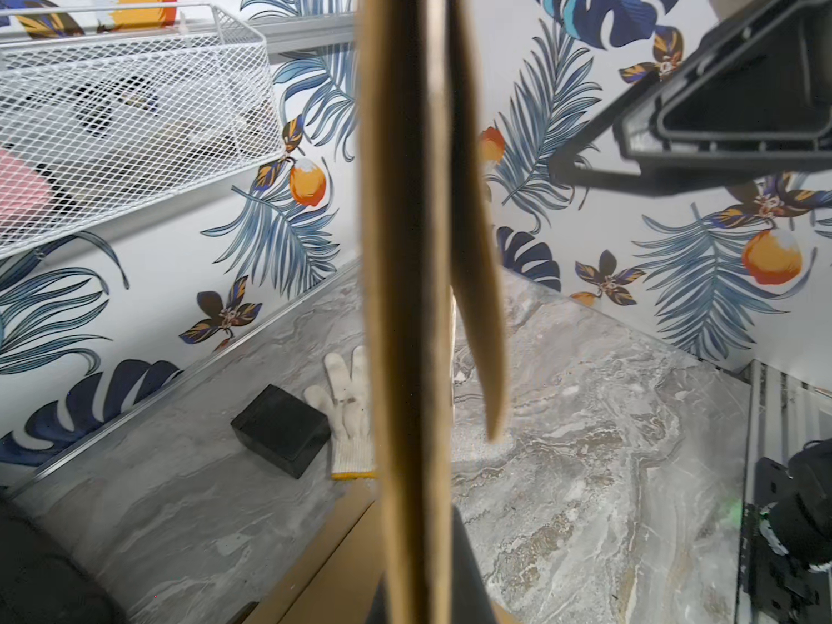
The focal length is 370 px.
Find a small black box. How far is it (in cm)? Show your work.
Position in the image: (280, 427)
Edge pixels: (247, 406), (318, 451)
Size in the image = sqrt((318 - 247)^2 + (451 - 406)^2) = 84 px
Physical size: about 11.1 cm
Distance from the camera = focal length * physical size / size in the image = 370 * 11.1 / 84 = 48.9 cm
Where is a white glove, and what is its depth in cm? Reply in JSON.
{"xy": [347, 411], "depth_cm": 54.1}
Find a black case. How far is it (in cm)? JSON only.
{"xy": [6, 603], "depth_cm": 30.6}
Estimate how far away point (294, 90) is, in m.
0.54
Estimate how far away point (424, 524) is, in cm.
6.8
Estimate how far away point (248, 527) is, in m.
0.43
